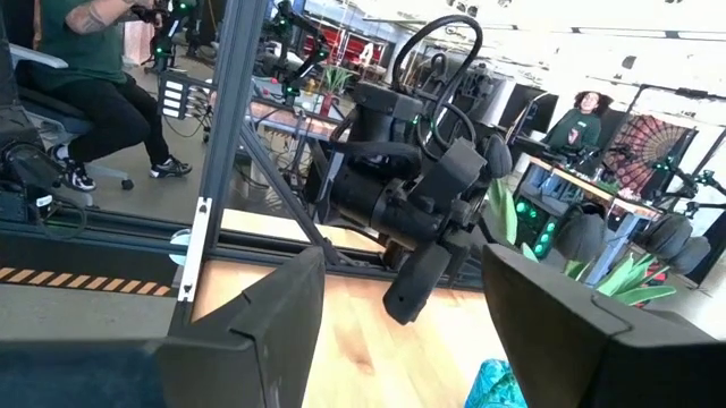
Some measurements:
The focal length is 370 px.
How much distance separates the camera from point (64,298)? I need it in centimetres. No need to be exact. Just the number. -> 43
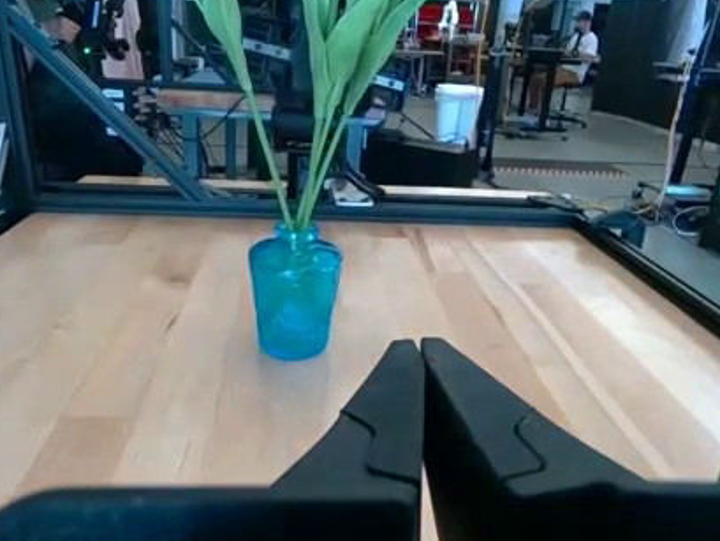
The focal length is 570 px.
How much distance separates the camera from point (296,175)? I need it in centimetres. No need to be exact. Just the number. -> 70
